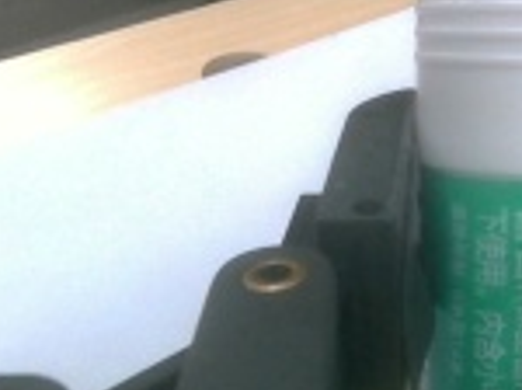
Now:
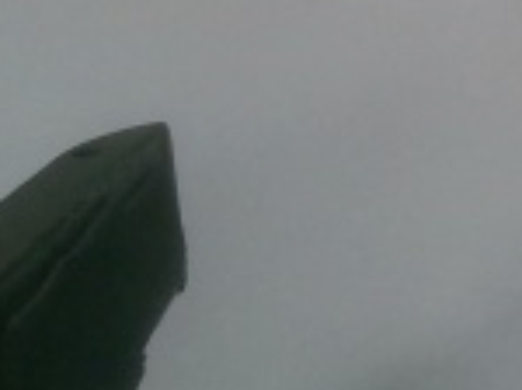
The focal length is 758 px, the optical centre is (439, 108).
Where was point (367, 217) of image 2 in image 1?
out of view
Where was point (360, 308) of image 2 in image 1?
out of view
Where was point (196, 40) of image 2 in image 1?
out of view
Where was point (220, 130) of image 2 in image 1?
out of view
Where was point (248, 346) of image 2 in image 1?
out of view
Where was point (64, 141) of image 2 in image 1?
out of view
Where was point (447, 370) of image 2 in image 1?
out of view
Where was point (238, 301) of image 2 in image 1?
out of view
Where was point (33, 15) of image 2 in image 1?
out of view
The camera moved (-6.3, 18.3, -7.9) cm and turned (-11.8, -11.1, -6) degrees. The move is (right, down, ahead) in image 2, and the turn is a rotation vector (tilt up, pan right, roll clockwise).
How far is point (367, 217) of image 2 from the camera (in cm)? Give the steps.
In image 1: out of view, so can't triangulate
Depth ~ 17.2 cm
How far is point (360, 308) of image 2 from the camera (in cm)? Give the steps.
In image 1: out of view, so can't triangulate
Depth ~ 15.7 cm
